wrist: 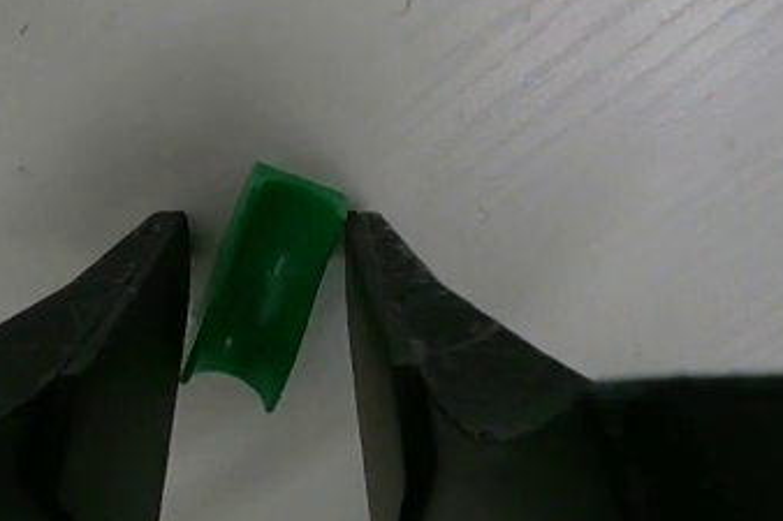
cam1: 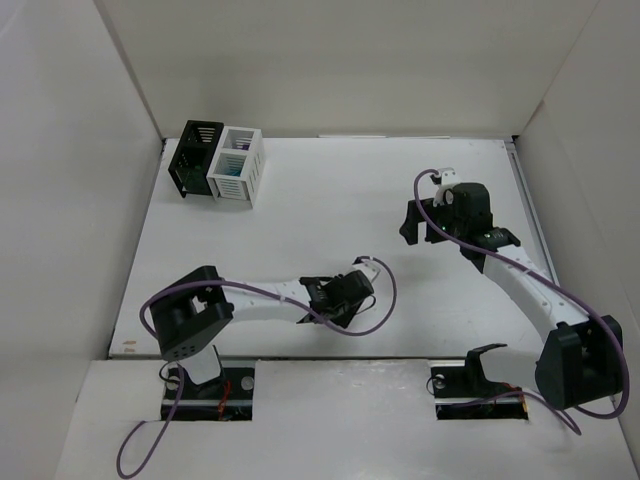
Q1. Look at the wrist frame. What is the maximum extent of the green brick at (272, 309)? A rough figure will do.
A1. 34mm

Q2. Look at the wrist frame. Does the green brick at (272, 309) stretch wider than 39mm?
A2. nope

